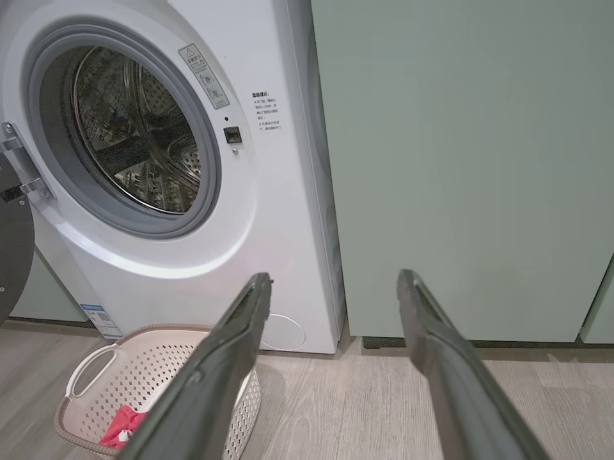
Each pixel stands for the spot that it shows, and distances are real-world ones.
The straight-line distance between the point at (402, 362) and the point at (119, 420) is 52cm.
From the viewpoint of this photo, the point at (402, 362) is 64cm away.
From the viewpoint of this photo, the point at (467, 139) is 38cm away.
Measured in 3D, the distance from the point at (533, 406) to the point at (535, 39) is 58cm.
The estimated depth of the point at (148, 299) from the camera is 69cm.
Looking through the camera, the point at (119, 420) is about 52cm away.
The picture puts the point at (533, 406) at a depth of 52cm.
